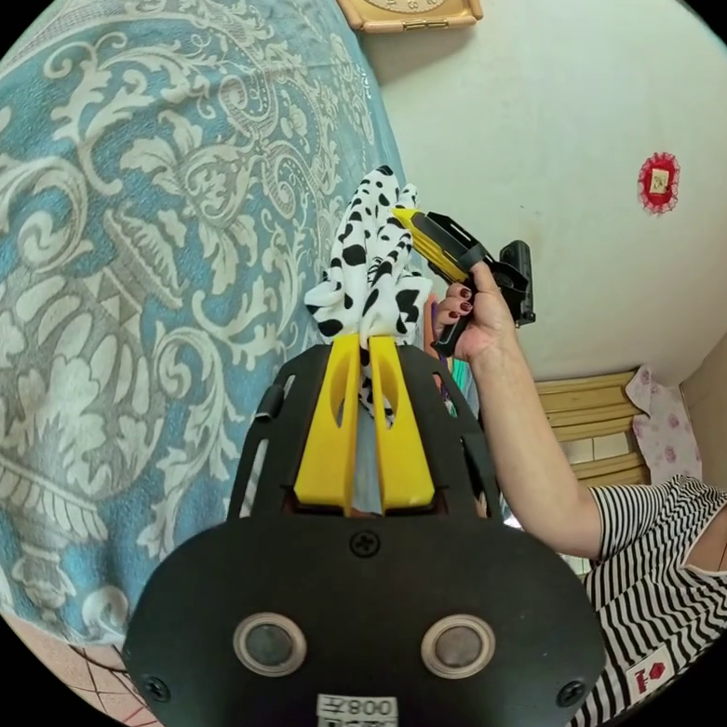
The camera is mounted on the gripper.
**how far apart pixel (208, 316) and pixel (253, 181)
(A) 11.6 cm (B) 5.6 cm**
A

**Distance from camera: which is greater, pixel (526, 340) or pixel (269, 290)?
(A) pixel (269, 290) (B) pixel (526, 340)**
B

**Depth-wise, pixel (130, 301) or pixel (208, 316): which comes first?
(A) pixel (208, 316) (B) pixel (130, 301)**
B

